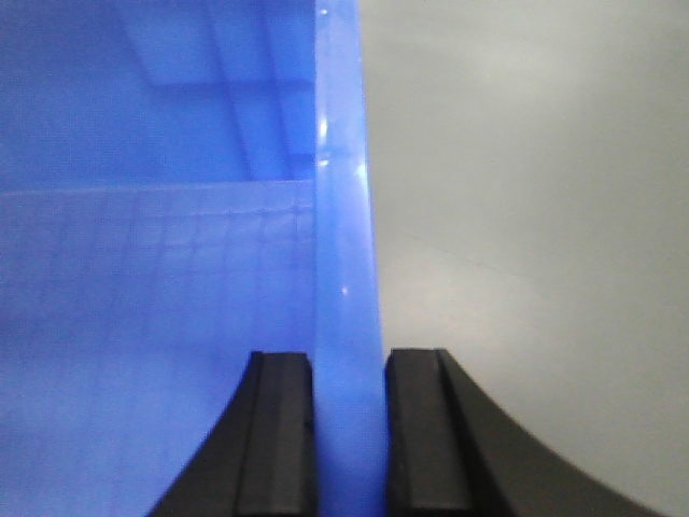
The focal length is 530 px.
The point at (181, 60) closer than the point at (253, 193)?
Yes.
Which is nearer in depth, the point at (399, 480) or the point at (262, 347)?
The point at (399, 480).
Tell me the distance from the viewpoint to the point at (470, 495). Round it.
3 in.
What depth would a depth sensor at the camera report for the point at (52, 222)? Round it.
13 in.
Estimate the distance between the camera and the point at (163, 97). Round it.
11 in.
